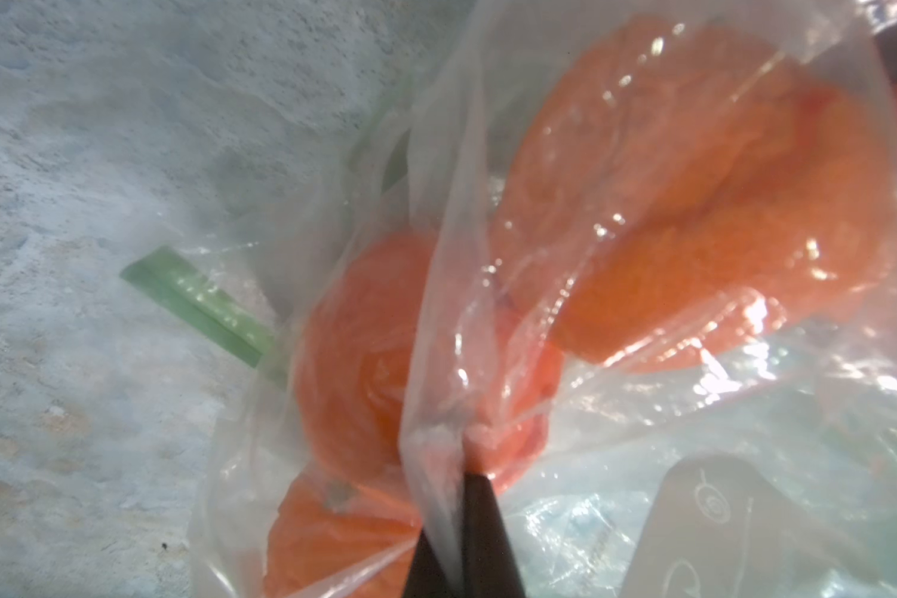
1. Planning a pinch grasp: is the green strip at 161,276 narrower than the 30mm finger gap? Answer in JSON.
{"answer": true}
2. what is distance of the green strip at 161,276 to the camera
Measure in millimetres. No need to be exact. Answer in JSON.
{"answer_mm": 132}
